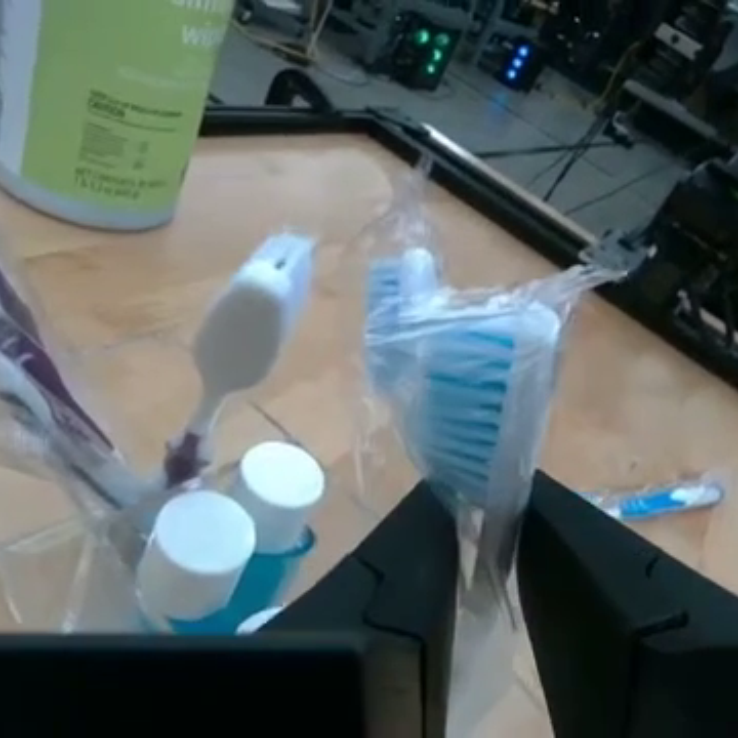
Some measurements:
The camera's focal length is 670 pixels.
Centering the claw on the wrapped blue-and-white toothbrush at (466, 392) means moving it 0.004m left and 0.022m up.
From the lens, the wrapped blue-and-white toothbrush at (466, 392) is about 0.090m away.
